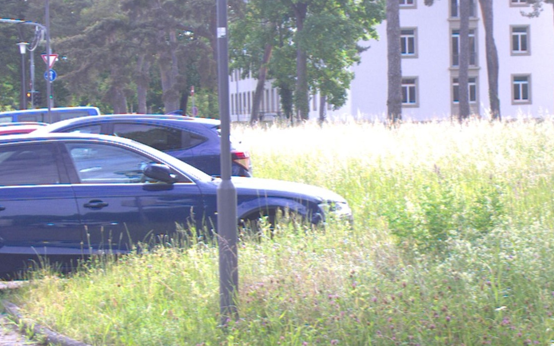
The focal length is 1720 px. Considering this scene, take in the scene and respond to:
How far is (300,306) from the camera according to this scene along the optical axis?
9.67 metres

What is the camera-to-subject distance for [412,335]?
869 cm

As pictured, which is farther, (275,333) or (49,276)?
(49,276)

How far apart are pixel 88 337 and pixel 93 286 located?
74.4 inches

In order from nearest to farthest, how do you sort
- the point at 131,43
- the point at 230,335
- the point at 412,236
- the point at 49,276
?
the point at 230,335 < the point at 412,236 < the point at 49,276 < the point at 131,43

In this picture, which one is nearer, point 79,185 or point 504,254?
point 504,254

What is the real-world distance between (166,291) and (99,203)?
11.5 feet

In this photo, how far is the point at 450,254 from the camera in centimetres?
1038

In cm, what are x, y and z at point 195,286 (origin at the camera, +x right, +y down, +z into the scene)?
(-53, 74, 1125)

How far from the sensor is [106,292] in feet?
39.8

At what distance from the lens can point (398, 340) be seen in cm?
871

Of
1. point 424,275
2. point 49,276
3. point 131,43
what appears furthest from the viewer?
point 131,43

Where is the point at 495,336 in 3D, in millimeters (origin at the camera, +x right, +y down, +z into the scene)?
(1056, 787, 8369)

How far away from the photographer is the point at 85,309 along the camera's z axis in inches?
467

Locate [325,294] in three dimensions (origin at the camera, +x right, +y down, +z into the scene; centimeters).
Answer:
(27, 68, 975)

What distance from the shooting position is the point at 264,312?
393 inches

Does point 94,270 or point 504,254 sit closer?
point 504,254

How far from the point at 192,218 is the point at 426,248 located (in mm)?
4740

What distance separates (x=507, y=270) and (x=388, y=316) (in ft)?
2.21

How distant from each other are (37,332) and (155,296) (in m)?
1.09

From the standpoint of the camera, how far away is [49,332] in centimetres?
1160

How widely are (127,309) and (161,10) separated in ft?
215

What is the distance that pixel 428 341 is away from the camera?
27.8ft
